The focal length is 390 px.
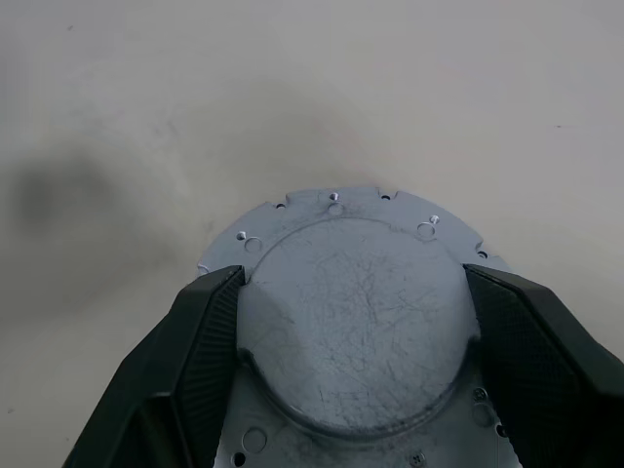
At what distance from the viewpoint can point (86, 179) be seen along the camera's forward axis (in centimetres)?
16.4

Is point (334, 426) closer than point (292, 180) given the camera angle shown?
Yes

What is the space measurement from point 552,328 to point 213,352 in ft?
0.197

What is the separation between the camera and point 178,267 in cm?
13.9

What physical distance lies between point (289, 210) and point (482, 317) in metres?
0.058

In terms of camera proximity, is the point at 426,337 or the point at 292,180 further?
the point at 292,180

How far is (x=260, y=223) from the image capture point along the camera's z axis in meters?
0.111

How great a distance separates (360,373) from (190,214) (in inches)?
3.91

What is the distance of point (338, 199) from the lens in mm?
114

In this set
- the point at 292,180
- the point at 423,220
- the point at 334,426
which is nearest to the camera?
the point at 334,426

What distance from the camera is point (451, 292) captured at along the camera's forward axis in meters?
0.092

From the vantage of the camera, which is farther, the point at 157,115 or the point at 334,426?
the point at 157,115

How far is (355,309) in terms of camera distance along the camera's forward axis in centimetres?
9.0

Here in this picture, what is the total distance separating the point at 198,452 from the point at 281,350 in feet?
0.086

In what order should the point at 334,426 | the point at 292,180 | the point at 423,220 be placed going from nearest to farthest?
the point at 334,426
the point at 423,220
the point at 292,180

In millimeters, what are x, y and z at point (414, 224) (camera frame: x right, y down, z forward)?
(30, -3, 108)

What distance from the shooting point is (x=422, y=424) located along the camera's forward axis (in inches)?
3.05

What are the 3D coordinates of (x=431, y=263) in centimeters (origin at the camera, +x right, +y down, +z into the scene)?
(3.1, 0.7, 9.7)

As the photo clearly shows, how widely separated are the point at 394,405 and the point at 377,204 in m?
0.056

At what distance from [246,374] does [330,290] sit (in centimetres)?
2.7

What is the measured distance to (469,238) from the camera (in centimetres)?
10.7

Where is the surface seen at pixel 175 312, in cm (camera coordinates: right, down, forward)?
(-2.5, 1.5, 7.1)

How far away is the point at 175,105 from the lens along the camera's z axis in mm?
190
